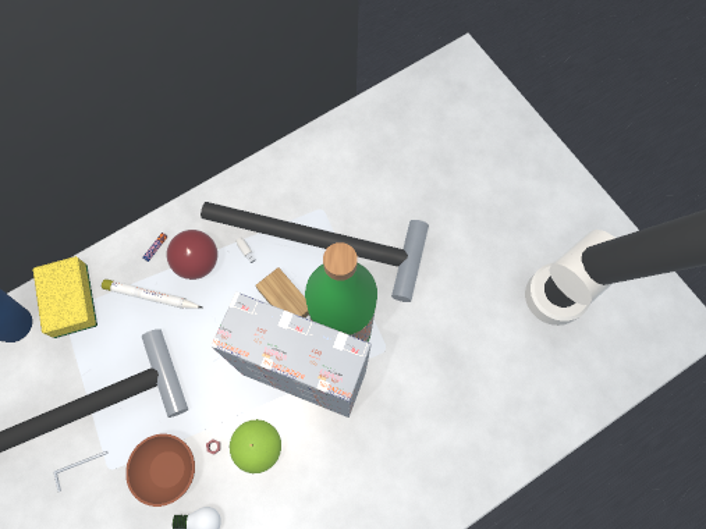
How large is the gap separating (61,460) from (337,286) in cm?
46.2

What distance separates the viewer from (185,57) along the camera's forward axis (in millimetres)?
1149

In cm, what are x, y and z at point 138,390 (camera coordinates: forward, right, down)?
(79.4, -27.0, 15.8)

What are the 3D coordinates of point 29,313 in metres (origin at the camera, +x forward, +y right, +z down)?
(0.838, -0.433, 0.066)

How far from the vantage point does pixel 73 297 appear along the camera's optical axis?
0.812 metres

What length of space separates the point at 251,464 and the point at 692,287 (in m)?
1.531

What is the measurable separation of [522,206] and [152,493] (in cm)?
61.4

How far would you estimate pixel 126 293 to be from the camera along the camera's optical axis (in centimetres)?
84.1

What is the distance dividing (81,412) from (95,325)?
116 mm

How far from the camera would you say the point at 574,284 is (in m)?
0.715

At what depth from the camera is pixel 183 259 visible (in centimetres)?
80.3

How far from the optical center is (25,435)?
2.535 ft

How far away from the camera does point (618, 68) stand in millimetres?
2036

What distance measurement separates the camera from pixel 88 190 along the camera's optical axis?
1.318 meters

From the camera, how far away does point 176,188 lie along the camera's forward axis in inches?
59.77

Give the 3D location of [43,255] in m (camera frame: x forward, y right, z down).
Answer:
(1.431, -0.709, -0.021)
